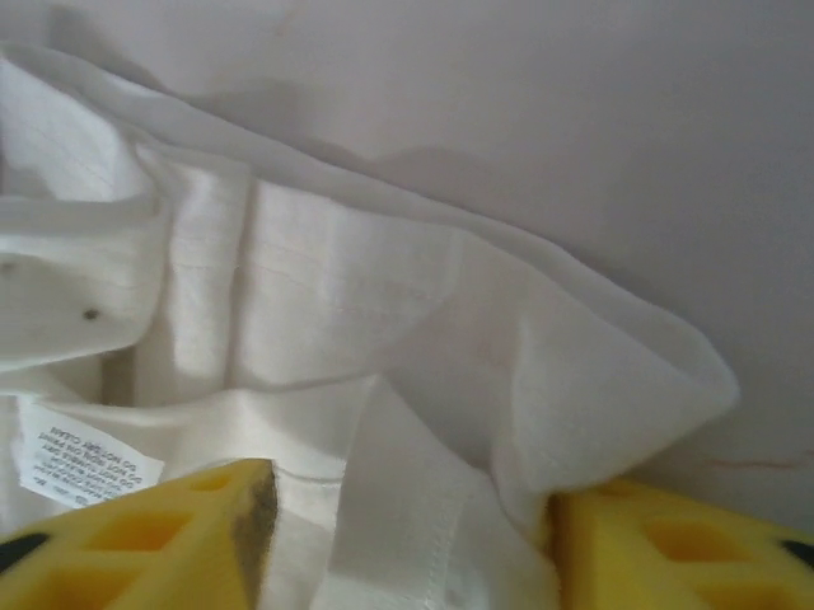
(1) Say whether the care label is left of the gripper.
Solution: yes
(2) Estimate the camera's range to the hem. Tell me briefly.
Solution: The hem lies at roughly 80 mm from the camera.
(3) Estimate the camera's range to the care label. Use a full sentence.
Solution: The photo places the care label at a depth of 106 mm.
